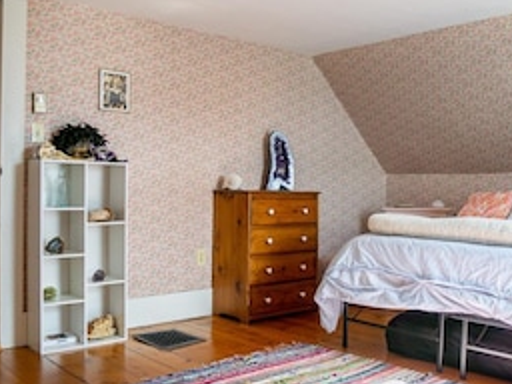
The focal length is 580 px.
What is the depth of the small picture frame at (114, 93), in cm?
390.2
